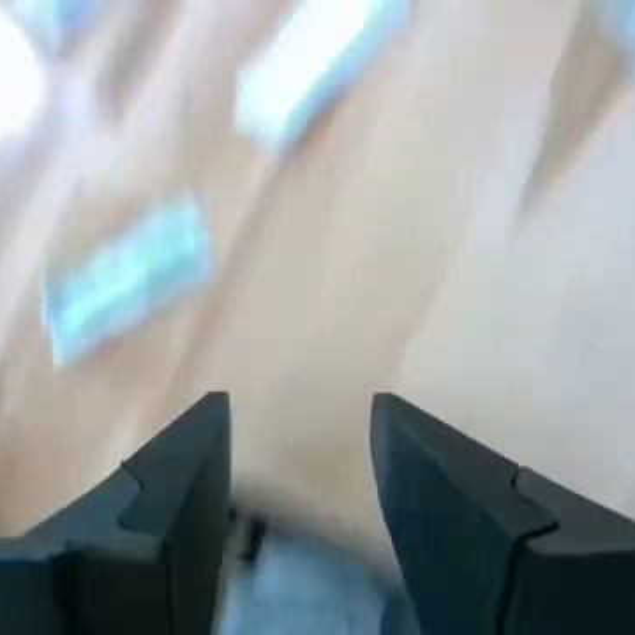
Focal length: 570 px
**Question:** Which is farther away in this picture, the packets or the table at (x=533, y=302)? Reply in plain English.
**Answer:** Of the pair the packets and the table, the one farther out is the packets.

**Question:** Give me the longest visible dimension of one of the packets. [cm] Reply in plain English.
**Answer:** Physically, the packets are about 9.1cm in length.

